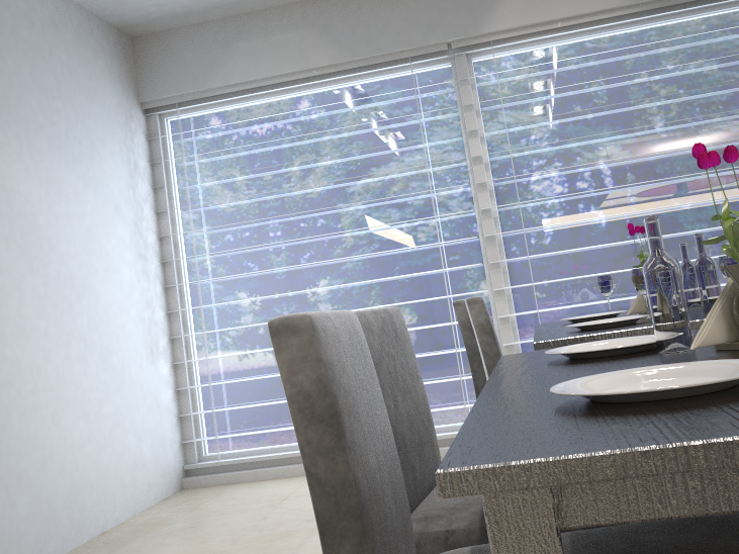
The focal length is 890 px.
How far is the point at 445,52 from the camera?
15.5 feet

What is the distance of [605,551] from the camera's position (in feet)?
3.28

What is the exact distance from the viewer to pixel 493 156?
473cm

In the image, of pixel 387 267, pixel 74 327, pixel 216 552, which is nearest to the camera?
pixel 216 552

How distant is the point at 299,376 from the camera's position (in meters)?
0.80

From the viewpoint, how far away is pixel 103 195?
14.3 ft

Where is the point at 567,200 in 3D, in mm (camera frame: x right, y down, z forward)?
(1033, -399, 4659)

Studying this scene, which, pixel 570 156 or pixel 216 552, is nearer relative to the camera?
pixel 216 552

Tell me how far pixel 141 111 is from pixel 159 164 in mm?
312

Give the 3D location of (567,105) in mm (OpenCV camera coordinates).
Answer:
(1046, -903, 4667)

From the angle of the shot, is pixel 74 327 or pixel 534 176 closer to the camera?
pixel 74 327

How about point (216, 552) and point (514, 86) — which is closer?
point (216, 552)

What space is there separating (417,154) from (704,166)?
12.2 feet

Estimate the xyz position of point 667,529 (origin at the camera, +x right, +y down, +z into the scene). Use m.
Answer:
(0.34, 0.29, 1.06)

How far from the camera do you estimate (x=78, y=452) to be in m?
3.85

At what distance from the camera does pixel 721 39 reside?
4.53m

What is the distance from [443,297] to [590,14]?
1650 millimetres

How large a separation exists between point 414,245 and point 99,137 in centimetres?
172

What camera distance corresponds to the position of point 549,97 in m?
4.68

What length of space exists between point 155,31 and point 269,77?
2.37 feet

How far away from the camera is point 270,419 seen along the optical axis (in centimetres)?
493

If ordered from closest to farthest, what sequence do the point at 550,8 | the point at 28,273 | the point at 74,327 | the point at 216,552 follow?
the point at 216,552 < the point at 28,273 < the point at 74,327 < the point at 550,8

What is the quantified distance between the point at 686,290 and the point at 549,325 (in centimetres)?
50
